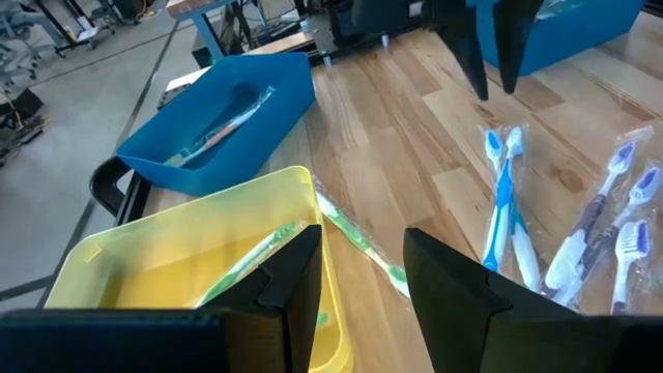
**Pushing the green toothbrush at (395,270) in a straight line until it touches the blue-and-white toothbrush at (498,231): which way does the green toothbrush at (395,270) travel in the camera's view, left or right?**
right

**In a swap of the green toothbrush at (395,270) and the blue-and-white toothbrush at (498,231), is the green toothbrush at (395,270)'s trip across the image toward the left or right?**
right

**Hit the yellow bin at (148,264) sideways toward the farthest side edge of the frame. Which way is that, right or left?**
right

